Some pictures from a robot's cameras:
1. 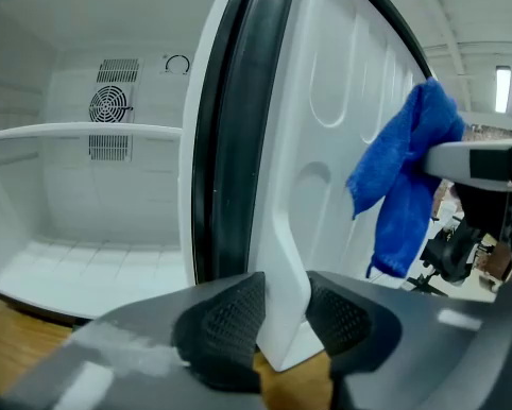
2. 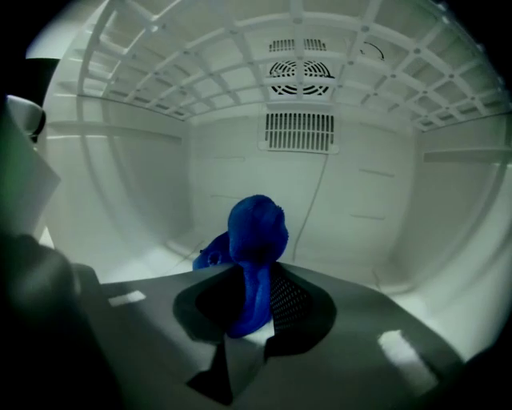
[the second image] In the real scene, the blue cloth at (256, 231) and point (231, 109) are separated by 0.18 m, point to point.
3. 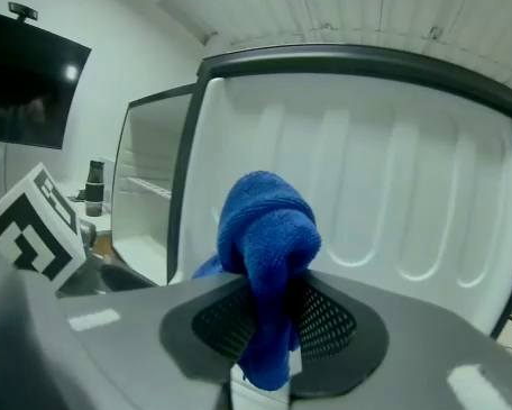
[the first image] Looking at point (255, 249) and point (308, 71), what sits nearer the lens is point (308, 71).
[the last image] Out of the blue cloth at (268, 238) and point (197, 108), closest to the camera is the blue cloth at (268, 238).
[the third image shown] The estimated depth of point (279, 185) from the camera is 0.10 m.
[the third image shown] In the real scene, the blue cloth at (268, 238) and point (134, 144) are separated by 0.56 m, point to point.
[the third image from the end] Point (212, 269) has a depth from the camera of 0.12 m.
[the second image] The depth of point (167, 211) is 0.16 m.
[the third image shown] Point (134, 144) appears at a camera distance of 0.44 m.
